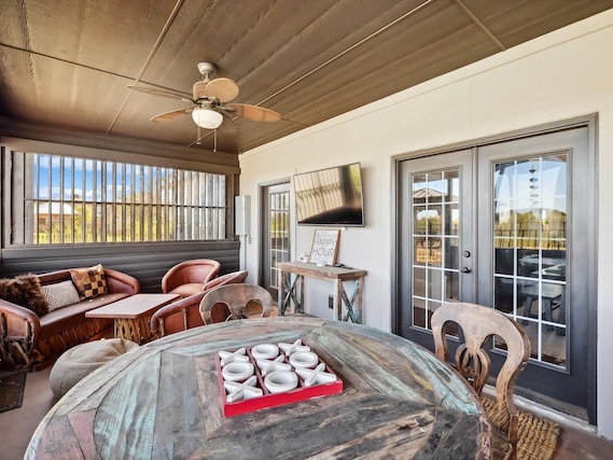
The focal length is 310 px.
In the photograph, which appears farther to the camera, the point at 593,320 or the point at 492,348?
the point at 492,348

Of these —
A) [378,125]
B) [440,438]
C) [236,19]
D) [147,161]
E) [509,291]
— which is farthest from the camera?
[147,161]

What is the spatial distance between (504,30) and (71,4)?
288 cm

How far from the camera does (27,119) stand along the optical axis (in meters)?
4.03

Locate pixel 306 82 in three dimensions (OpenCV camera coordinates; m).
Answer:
(0.00, -1.42, 3.00)

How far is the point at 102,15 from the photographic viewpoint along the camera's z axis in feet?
6.63

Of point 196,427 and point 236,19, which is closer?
point 196,427

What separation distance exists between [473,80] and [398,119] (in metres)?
0.78

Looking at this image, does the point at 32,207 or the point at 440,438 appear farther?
the point at 32,207

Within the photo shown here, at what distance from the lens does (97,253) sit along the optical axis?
463 cm

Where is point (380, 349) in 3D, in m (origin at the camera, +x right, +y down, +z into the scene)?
(0.35, 0.56, 1.47)

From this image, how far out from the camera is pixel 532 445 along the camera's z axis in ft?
6.52

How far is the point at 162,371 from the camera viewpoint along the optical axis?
1237 millimetres

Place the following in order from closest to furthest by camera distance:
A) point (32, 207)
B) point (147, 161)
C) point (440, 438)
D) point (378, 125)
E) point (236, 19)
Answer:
point (440, 438) < point (236, 19) < point (378, 125) < point (32, 207) < point (147, 161)

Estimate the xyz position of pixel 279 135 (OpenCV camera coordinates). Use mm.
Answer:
(-418, -1461, 4799)

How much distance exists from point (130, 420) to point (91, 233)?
15.2 ft

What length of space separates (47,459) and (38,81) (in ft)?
11.6

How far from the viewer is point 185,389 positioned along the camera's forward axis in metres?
1.10

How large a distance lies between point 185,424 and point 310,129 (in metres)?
4.03

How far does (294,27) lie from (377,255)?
7.71ft

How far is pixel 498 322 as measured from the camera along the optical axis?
1435 mm

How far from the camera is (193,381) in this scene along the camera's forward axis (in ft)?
3.80

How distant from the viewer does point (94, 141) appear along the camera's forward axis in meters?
4.63
